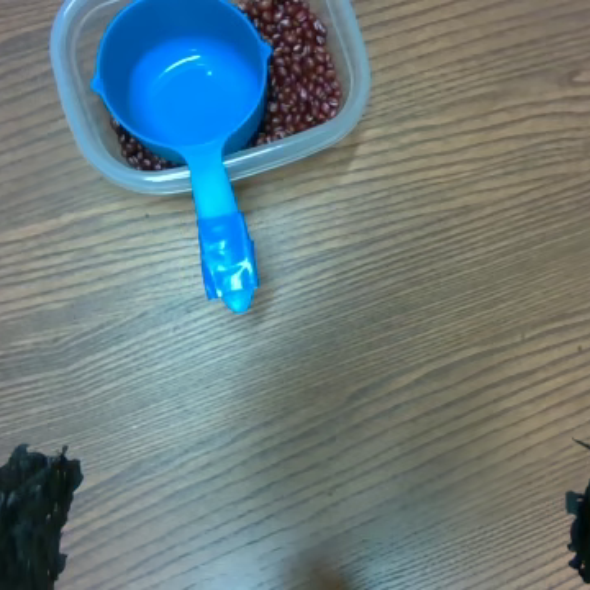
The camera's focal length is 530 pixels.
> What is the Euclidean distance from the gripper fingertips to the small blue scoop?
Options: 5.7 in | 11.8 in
11.8 in
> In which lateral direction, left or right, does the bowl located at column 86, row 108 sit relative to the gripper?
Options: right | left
left
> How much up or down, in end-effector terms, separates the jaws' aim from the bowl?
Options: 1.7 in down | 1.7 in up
1.7 in up
